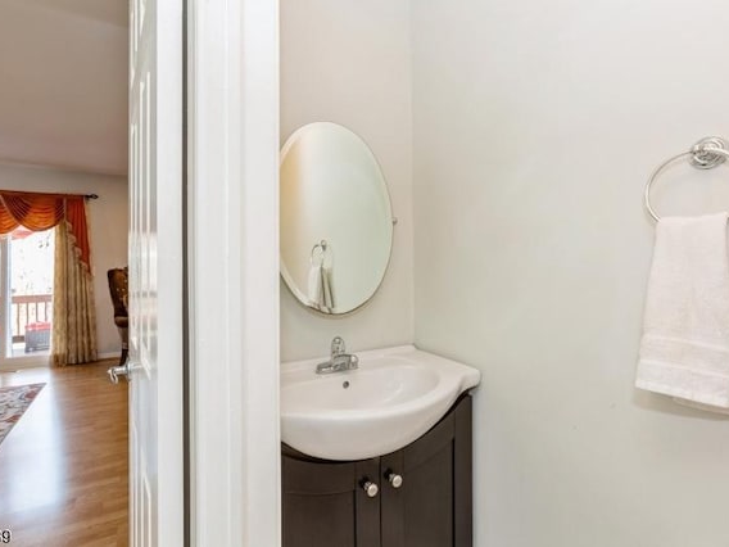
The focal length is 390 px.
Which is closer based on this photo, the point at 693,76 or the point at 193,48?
the point at 193,48

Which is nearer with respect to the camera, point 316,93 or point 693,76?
point 693,76

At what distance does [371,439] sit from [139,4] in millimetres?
1117

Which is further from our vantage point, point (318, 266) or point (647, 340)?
point (318, 266)

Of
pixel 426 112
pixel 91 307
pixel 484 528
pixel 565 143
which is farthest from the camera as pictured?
pixel 91 307

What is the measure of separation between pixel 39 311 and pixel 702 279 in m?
6.13

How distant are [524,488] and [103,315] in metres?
5.47

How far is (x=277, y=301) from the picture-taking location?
555mm

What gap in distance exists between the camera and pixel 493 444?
3.80 feet

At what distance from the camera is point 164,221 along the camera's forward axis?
544 millimetres

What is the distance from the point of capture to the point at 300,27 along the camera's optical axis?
1.27 metres

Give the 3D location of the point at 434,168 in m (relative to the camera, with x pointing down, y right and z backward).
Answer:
(-0.37, 0.25, -1.39)

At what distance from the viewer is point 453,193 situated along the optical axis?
131 centimetres

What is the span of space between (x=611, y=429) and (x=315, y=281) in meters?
0.89

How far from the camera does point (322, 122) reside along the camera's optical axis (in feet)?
4.34

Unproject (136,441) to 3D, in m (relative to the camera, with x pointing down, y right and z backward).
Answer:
(0.43, -0.59, -0.98)

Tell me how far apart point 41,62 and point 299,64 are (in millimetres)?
2048

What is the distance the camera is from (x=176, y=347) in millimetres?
551

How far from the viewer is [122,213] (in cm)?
506

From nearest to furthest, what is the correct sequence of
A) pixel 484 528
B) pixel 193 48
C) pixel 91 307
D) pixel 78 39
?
pixel 193 48 < pixel 484 528 < pixel 78 39 < pixel 91 307

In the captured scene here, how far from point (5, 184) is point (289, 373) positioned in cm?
526

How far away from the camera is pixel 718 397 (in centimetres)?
68

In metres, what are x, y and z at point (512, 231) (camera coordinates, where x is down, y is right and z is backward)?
(-0.12, 0.42, -1.11)
